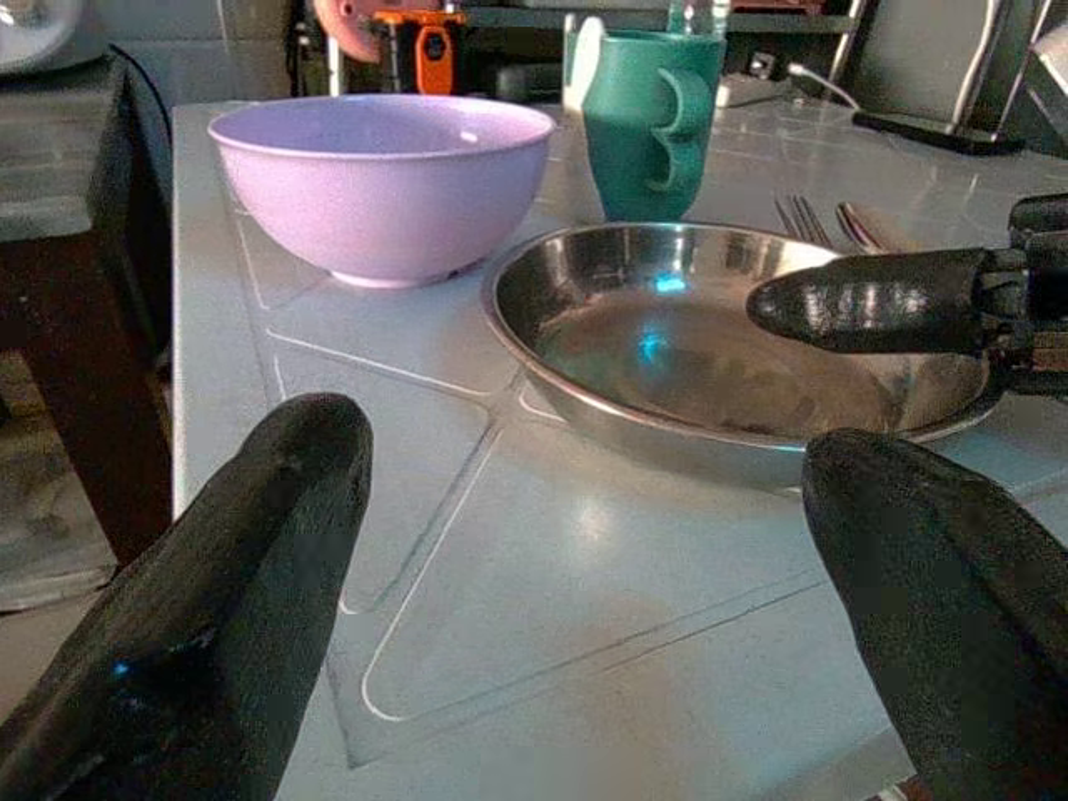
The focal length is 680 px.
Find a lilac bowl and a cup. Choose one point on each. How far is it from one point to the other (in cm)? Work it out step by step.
Lilac bowl: pixel (391, 191), depth ≈ 23.5 cm
Cup: pixel (639, 87), depth ≈ 31.0 cm
Offset across the image ≈ 12.1 cm
Depth offset = 31.0 − 23.5 = 7.5 cm
Total distance = √(offset across the image² + depth offset²) = √(12.1² + 7.5²) = 14.2 cm
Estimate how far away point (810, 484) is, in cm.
10.1
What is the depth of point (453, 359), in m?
0.247
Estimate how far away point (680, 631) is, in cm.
15.2
